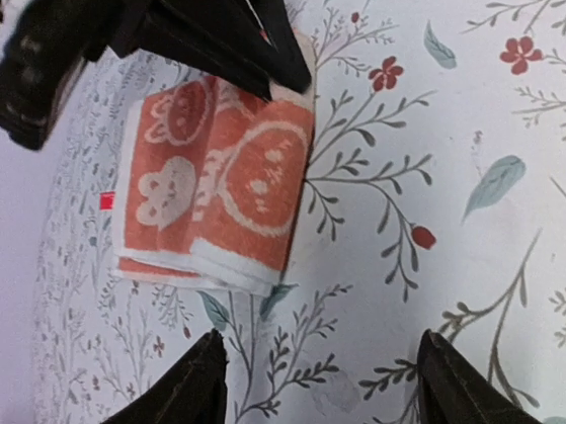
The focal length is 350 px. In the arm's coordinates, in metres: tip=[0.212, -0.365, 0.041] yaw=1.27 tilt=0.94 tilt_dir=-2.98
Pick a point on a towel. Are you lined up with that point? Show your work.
Towel: pixel (213, 165)
Going straight down, the gripper lands at: (372, 338)
Offset right in the image ≈ -0.073 m
Offset up in the image ≈ 0.080 m
Image right, in the arm's axes = (cos(yaw), sin(yaw)) = (cos(1.27), sin(1.27)) = (0.296, 0.955)
Image up, in the arm's axes = (-sin(yaw), cos(yaw)) = (-0.955, 0.296)
Move = offset right × image right + offset up × image up = -0.073 × (0.296, 0.955) + 0.080 × (-0.955, 0.296) = (-0.098, -0.046) m
Goal = tip + move = (0.212, -0.365) + (-0.098, -0.046) = (0.114, -0.411) m
Length of the move = √((-0.098)² + (-0.046)²) = 0.108 m
Lined up (within 0.02 m)? 0.108 ≥ 0.02, so no
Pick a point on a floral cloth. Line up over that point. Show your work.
Floral cloth: pixel (473, 203)
Going straight down, the gripper lands at: (372, 338)
Offset right in the image ≈ 0.043 m
Offset up in the image ≈ 0.047 m
Image right, in the arm's axes = (cos(yaw), sin(yaw)) = (cos(1.27), sin(1.27)) = (0.296, 0.955)
Image up, in the arm's axes = (-sin(yaw), cos(yaw)) = (-0.955, 0.296)
Move = offset right × image right + offset up × image up = 0.043 × (0.296, 0.955) + 0.047 × (-0.955, 0.296) = (-0.032, 0.055) m
Goal = tip + move = (0.212, -0.365) + (-0.032, 0.055) = (0.180, -0.310) m
Length of the move = √((-0.032)² + 0.055²) = 0.064 m
Lined up before moving (within 0.02 m)? 0.064 ≥ 0.02, so no
